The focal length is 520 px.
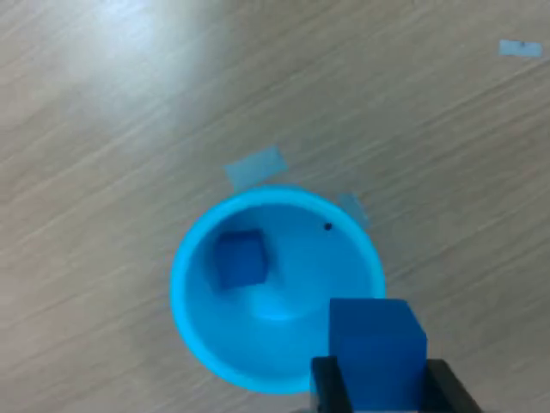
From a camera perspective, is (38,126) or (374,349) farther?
(38,126)

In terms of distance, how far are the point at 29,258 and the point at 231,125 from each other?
0.147 meters

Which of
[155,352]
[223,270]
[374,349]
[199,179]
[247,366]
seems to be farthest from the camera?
[155,352]

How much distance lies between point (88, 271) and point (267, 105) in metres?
0.147

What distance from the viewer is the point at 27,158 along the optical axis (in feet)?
1.008

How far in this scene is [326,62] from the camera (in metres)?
0.293

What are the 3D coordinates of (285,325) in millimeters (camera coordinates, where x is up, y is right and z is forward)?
(-69, 7, 310)

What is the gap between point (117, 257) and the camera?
31.8 centimetres

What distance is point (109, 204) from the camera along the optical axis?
0.312 meters

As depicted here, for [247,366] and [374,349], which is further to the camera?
[247,366]

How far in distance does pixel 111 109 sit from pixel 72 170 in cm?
4.3

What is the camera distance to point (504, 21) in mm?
287

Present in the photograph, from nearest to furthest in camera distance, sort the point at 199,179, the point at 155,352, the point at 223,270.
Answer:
the point at 223,270 < the point at 199,179 < the point at 155,352

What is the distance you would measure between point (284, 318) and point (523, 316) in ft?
0.476

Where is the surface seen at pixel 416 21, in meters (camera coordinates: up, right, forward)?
(0.101, 0.077, 0.288)

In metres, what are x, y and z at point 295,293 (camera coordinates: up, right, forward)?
(-0.052, 0.013, 0.316)

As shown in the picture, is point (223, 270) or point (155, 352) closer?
point (223, 270)

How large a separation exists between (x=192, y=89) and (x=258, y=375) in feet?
0.521

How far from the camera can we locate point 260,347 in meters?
0.283

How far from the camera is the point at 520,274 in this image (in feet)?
1.036

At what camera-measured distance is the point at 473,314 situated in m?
0.321

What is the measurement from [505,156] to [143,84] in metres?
0.210

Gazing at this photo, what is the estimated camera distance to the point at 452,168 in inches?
11.97
